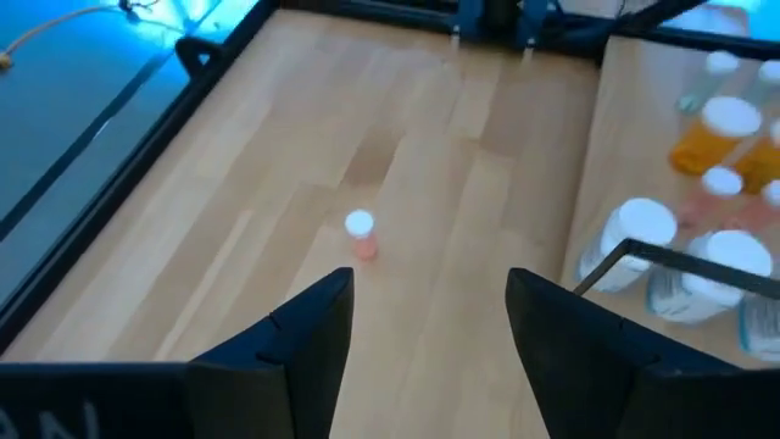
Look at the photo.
<question>If the gripper moved sideways into the white cap located at [729, 115], which side of the gripper, right or left, would trail behind the contact, as the camera sees it?</question>
<answer>Left</answer>
<question>Seen from the wrist camera, if the white cap located at [729, 115] were carried over to a box held by the gripper, which way would the white cap located at [729, 115] move, left or right?</question>
<answer>Left</answer>
